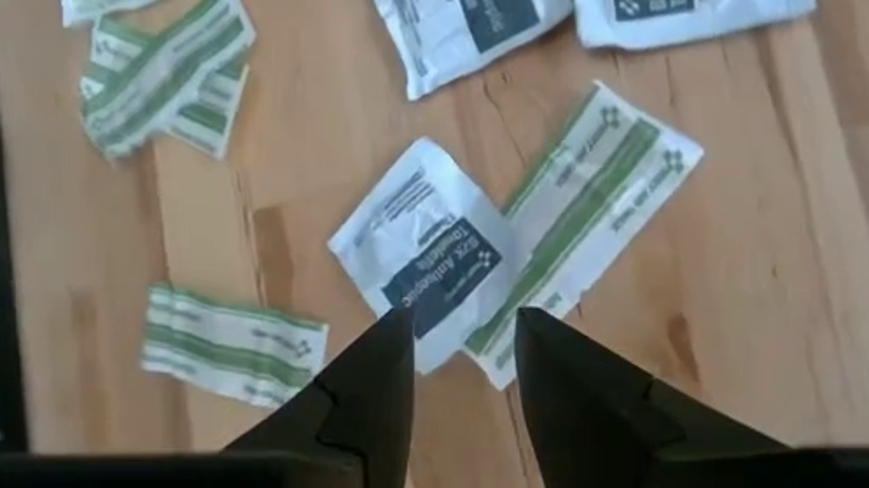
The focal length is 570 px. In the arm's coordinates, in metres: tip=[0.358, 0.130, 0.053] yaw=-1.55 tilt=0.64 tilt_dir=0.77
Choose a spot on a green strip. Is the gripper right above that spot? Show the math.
Green strip: pixel (583, 223)
Going straight down, the gripper lands at: (546, 313)
Offset right in the image ≈ 0.011 m
Offset up in the image ≈ 0.025 m
Image right, in the arm's axes = (cos(yaw), sin(yaw)) = (cos(-1.55), sin(-1.55)) = (0.021, -1.000)
Image up, in the arm's axes = (-sin(yaw), cos(yaw)) = (1.000, 0.021)
Move = offset right * image right + offset up * image up = 0.011 * (0.021, -1.000) + 0.025 * (1.000, 0.021) = (0.025, -0.010) m
New position = tip + move = (0.358, 0.130) + (0.025, -0.010) = (0.383, 0.120) m
Distance to move = sqrt(0.025^2 + (-0.010)^2) = 0.027 m
Lined up (within 0.02 m)? 0.027 >= 0.02, so no
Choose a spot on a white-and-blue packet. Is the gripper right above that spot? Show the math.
White-and-blue packet: pixel (425, 257)
Going straight down, the gripper lands at: (546, 313)
Offset right in the image ≈ -0.036 m
Offset up in the image ≈ 0.016 m
Image right, in the arm's axes = (cos(yaw), sin(yaw)) = (cos(-1.55), sin(-1.55)) = (0.021, -1.000)
Image up, in the arm's axes = (-sin(yaw), cos(yaw)) = (1.000, 0.021)
Move = offset right * image right + offset up * image up = -0.036 * (0.021, -1.000) + 0.016 * (1.000, 0.021) = (0.015, 0.036) m
New position = tip + move = (0.358, 0.130) + (0.015, 0.036) = (0.373, 0.166) m
Distance to move = sqrt(0.015^2 + 0.036^2) = 0.039 m
Lined up (within 0.02 m)? 0.039 >= 0.02, so no
